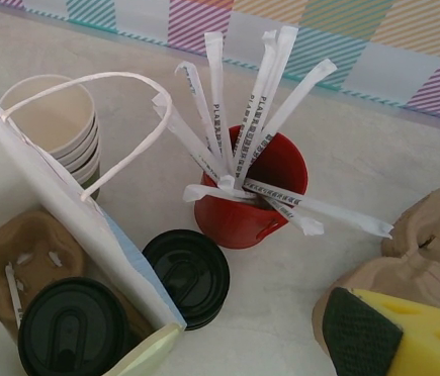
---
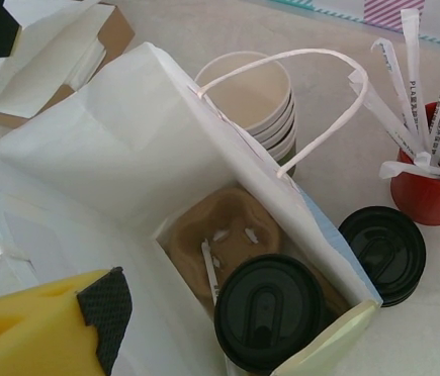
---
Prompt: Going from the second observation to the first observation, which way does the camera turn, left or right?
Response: Right

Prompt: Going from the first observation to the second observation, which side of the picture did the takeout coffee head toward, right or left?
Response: Right

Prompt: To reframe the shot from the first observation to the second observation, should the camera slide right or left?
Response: Left

